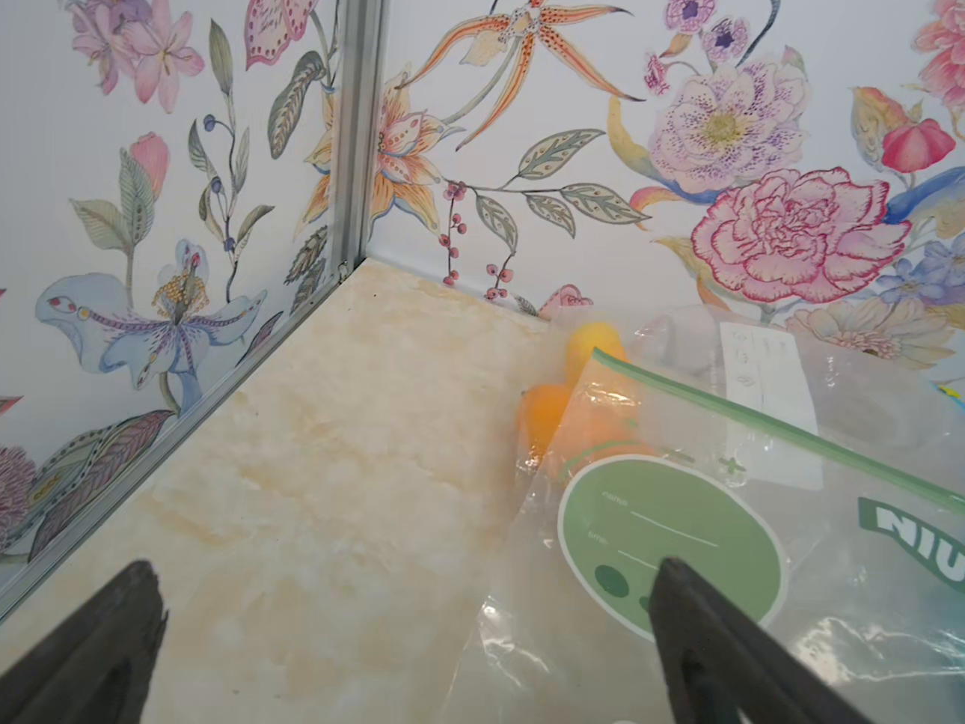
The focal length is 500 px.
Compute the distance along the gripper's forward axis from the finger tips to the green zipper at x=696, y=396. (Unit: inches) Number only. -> 8.8
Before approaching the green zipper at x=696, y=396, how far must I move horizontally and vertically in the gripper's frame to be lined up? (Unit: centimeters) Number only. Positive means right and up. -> 20.0, -12.3
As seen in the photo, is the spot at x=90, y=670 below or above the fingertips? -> below
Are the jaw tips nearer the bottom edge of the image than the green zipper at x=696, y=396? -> yes
